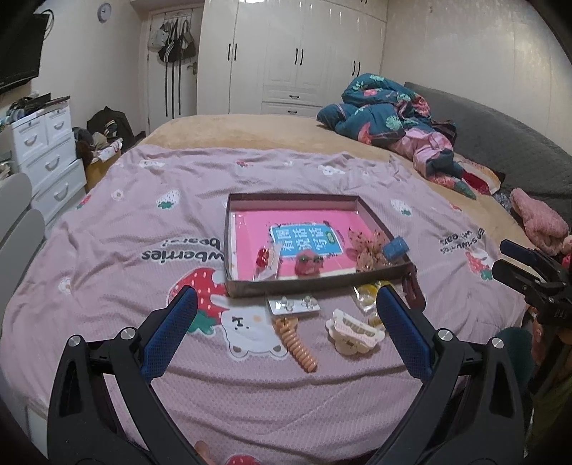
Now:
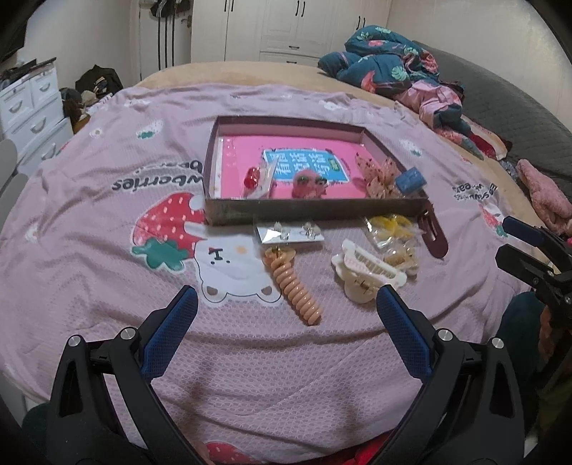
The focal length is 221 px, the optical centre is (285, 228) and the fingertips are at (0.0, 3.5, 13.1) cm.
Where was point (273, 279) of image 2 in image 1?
[281, 340]
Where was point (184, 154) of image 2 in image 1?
[203, 231]
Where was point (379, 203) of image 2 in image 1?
[366, 274]
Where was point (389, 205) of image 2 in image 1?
[375, 274]
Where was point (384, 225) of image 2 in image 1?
[370, 292]
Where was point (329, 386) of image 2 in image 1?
[324, 414]
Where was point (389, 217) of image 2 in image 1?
[374, 284]
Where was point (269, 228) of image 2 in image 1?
[277, 301]
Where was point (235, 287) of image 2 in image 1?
[253, 346]
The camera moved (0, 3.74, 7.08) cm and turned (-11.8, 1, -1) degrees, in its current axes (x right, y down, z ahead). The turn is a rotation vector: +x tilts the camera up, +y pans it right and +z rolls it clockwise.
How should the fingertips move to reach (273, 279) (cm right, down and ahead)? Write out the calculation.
In image 1: (281, 340)
Lens distortion: small
Without the rotation = (281, 340) rotated by (11.8, -1, 1) degrees = (276, 287)
Parallax in y = 287 - 279 = 8 px, too small to triangulate
Depth by eye: about 19.4 cm
Right of the camera = (x - centre x) * depth / focal length = (273 - 285) * 19.4 / 221 = -1.1 cm
Down from the camera = (y - centre y) * depth / focal length = (279 - 228) * 19.4 / 221 = 4.5 cm
Offset = (right, down, depth) - fingertips = (-1.1, 4.5, 19.4) - (0.0, 3.5, 13.1) = (-1.1, 1.0, 6.3) cm
Is that point where the fingertips would close? no
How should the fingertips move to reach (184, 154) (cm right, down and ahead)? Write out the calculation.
In image 1: (203, 231)
Lens distortion: too large to triangulate
Depth by eye: about 29.5 cm
Right of the camera: about -15.3 cm
Down from the camera: about -11.1 cm
Offset = (right, down, depth) - fingertips = (-15.3, -11.1, 29.5) - (0.0, 3.5, 13.1) = (-15.3, -14.6, 16.4) cm
Is that point where the fingertips would close? no
